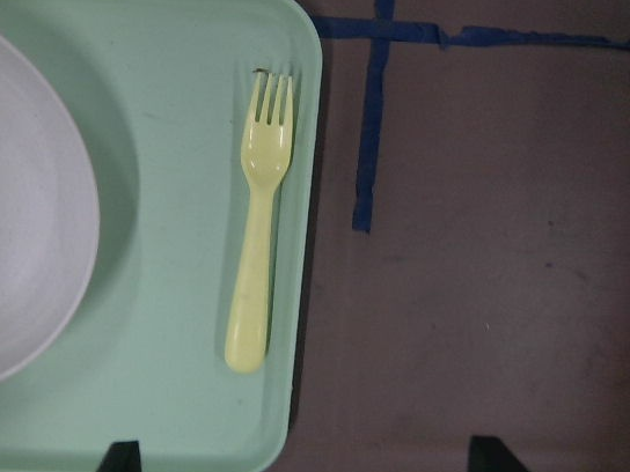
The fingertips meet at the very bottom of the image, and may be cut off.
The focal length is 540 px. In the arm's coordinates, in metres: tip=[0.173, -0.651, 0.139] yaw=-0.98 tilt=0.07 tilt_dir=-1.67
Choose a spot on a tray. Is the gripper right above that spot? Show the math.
Tray: pixel (149, 61)
Spot straight below the gripper: (271, 326)
Error right in the picture ~ -0.058 m
Error up in the picture ~ 0.140 m
Picture right, in the arm's axes = (cos(yaw), sin(yaw)) = (cos(-0.98), sin(-0.98)) = (0.557, -0.830)
Picture up, in the arm's axes = (-sin(yaw), cos(yaw)) = (0.830, 0.557)
Move = error right * picture right + error up * picture up = -0.058 * (0.557, -0.830) + 0.140 * (0.830, 0.557) = (0.084, 0.126) m
New position = tip + move = (0.173, -0.651) + (0.084, 0.126) = (0.257, -0.525) m
Length of the move = sqrt(0.084**2 + 0.126**2) = 0.151 m
Lined up (within 0.02 m)? 0.151 >= 0.02, so no
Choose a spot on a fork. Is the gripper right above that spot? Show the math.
Fork: pixel (268, 127)
Spot straight below the gripper: (271, 326)
Error right in the picture ~ -0.001 m
Error up in the picture ~ 0.107 m
Picture right, in the arm's axes = (cos(yaw), sin(yaw)) = (cos(-0.98), sin(-0.98)) = (0.557, -0.830)
Picture up, in the arm's axes = (-sin(yaw), cos(yaw)) = (0.830, 0.557)
Move = error right * picture right + error up * picture up = -0.001 * (0.557, -0.830) + 0.107 * (0.830, 0.557) = (0.088, 0.060) m
New position = tip + move = (0.173, -0.651) + (0.088, 0.060) = (0.261, -0.591) m
Length of the move = sqrt(0.088**2 + 0.060**2) = 0.107 m
Lined up (within 0.02 m)? 0.107 >= 0.02, so no
